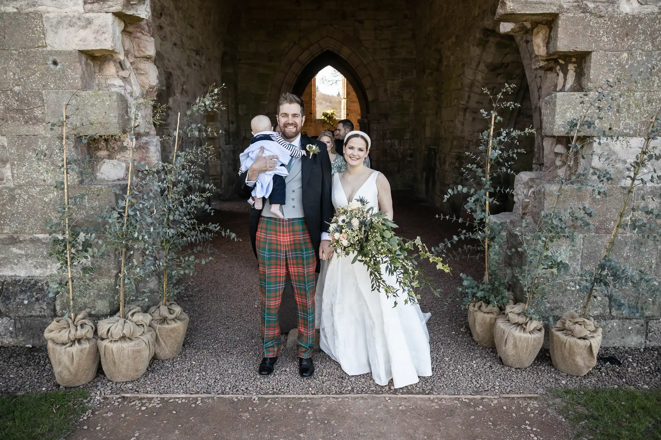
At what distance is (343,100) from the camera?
880 inches

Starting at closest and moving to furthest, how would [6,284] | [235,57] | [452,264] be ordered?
1. [6,284]
2. [452,264]
3. [235,57]

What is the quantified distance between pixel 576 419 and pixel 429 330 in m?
1.28

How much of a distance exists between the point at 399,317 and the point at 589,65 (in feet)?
7.02

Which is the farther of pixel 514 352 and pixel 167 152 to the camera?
pixel 167 152

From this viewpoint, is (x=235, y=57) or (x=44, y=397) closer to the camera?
(x=44, y=397)

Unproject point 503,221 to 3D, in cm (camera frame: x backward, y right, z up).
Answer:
(-345, 130, -1)

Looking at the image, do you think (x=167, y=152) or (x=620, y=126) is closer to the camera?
(x=620, y=126)

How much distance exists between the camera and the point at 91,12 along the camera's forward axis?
119 inches

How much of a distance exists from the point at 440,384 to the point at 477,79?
5.66 metres

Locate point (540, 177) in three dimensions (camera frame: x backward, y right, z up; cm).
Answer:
(-356, 163, 33)

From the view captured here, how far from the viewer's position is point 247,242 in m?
6.48

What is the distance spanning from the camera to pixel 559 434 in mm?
2432

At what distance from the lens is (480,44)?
6.85 m

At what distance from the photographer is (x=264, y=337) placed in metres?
3.01

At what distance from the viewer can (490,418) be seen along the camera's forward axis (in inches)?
101

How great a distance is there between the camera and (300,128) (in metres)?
2.88

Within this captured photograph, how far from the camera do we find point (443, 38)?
8.87m

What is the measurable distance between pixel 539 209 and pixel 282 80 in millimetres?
9036

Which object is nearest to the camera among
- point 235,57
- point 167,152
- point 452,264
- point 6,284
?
point 6,284

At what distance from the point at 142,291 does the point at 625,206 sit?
3440 millimetres

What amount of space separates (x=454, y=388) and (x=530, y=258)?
38.8 inches

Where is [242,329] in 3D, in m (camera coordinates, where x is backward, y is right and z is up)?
(-3.72, -0.72, -0.89)
